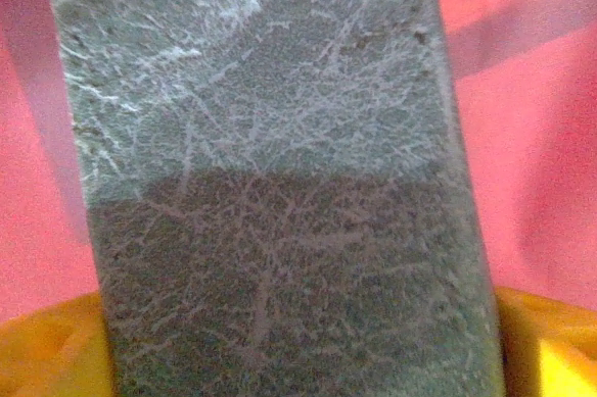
**Question:** How much should the claw move across and up or down to aim at the flat grey speckled slab @ <267, 147> in millimeters? A rough figure will do.
**Answer:** Left by 10 mm, up by 44 mm

**Question:** I want to know how far the flat grey speckled slab @ <267, 147> is from the camera. Give it in millimeters. A rough figure will do.
**Answer:** 67 mm

